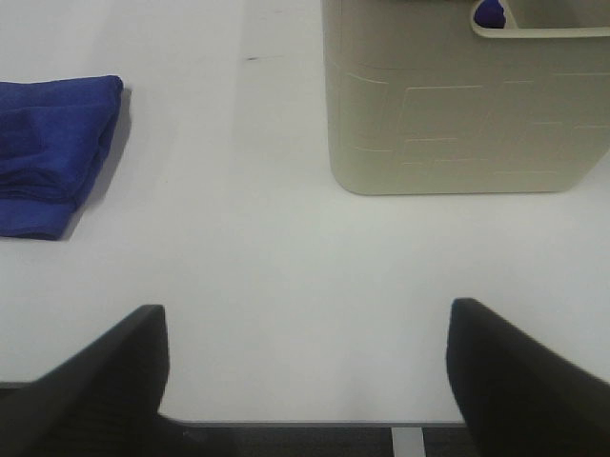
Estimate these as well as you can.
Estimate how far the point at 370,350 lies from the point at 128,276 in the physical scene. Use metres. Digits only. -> 0.183
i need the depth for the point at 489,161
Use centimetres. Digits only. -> 34.9
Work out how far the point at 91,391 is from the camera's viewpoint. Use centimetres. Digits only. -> 8.0
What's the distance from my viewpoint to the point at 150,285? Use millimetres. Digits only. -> 350
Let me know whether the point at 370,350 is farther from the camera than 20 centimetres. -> Yes
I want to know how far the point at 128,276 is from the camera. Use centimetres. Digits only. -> 35.3
